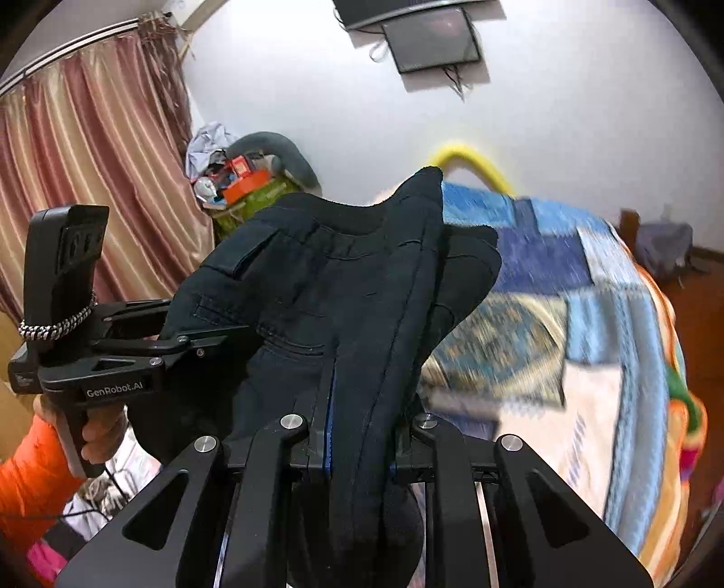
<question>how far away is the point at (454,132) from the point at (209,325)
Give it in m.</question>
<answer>1.37 m</answer>
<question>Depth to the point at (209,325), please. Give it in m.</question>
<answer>0.16 m</answer>
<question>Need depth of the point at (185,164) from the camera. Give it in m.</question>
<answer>1.48 m</answer>
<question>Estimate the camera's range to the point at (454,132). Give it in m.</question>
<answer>1.09 m</answer>
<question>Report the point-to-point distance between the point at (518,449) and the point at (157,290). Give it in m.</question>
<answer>1.78 m</answer>
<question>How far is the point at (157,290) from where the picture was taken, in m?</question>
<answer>1.35 m</answer>
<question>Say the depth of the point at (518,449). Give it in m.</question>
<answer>0.06 m</answer>
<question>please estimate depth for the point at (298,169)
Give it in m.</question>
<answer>1.49 m</answer>
